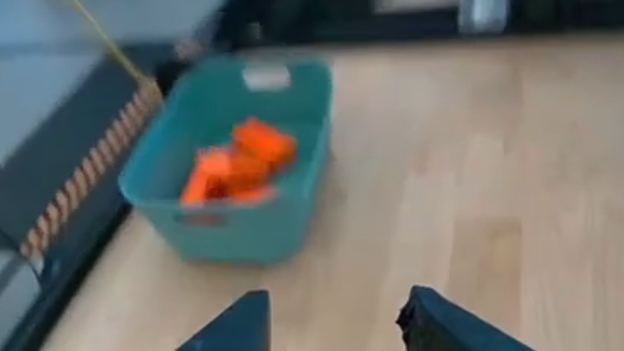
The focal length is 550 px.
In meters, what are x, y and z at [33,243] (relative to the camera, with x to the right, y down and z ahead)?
(-0.970, 0.235, 1.851)

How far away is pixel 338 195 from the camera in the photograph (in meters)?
0.488

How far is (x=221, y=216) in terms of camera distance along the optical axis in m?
0.394

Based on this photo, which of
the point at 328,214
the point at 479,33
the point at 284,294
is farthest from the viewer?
the point at 479,33

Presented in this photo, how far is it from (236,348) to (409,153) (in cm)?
45.2

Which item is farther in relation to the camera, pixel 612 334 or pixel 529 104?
pixel 529 104

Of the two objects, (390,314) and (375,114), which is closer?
(390,314)

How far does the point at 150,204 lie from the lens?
1.305ft

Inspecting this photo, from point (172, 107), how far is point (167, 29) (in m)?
2.776

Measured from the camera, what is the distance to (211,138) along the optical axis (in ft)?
1.821

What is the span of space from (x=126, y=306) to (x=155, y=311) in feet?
0.092

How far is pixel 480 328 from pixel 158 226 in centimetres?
36.5

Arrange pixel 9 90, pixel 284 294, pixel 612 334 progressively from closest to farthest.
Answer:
pixel 612 334, pixel 284 294, pixel 9 90

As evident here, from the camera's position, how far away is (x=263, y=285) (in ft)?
1.383

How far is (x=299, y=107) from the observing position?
550mm

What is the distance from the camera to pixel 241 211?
0.388 m

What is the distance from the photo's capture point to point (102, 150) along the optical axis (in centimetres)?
224.8

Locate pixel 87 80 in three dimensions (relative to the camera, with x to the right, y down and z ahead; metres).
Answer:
(-1.143, -0.479, 2.793)

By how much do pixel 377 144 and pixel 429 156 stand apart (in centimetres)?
5.4

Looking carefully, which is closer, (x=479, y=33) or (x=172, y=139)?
(x=172, y=139)

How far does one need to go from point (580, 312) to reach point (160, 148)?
0.352 m

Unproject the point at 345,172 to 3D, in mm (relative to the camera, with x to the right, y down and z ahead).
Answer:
(30, -2, 512)

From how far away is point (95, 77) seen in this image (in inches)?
110.64
